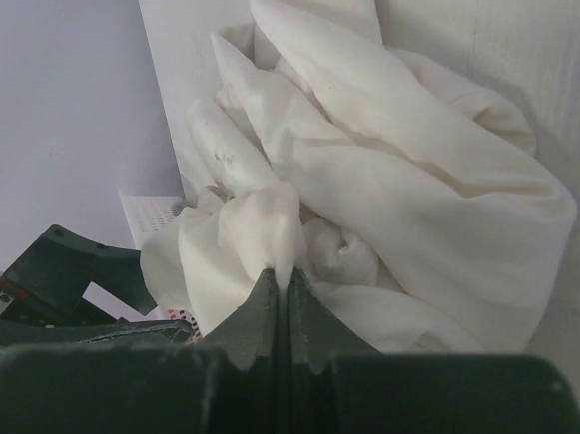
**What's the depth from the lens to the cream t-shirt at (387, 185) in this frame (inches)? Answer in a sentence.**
Relative to the camera, the cream t-shirt at (387, 185) sits at a depth of 6.0 in.

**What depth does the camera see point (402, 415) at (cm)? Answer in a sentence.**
Relative to the camera, point (402, 415) sits at a depth of 2.9 cm.

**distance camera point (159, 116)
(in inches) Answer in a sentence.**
The depth of point (159, 116) is 28.4 in.

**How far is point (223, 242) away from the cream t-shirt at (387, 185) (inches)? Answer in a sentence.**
The 3D distance between point (223, 242) and the cream t-shirt at (387, 185) comes to 2.9 in.

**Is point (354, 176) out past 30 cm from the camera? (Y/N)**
N

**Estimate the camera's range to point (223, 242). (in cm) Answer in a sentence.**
Measured from the camera, point (223, 242) is 17.0 cm away.

